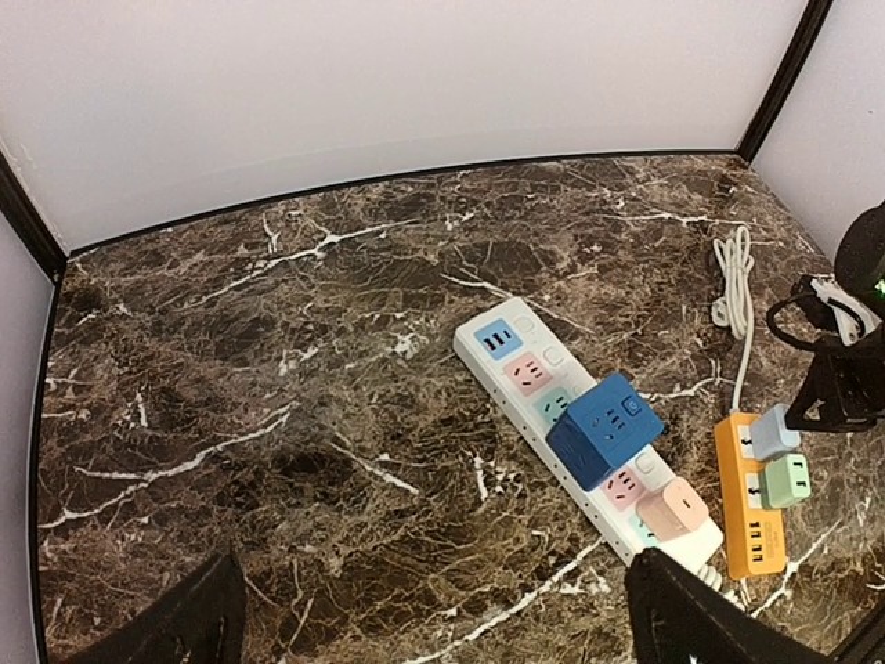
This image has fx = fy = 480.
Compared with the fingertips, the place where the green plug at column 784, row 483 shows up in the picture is higher.
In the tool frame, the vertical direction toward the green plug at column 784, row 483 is down.
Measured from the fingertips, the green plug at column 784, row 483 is 0.38m away.
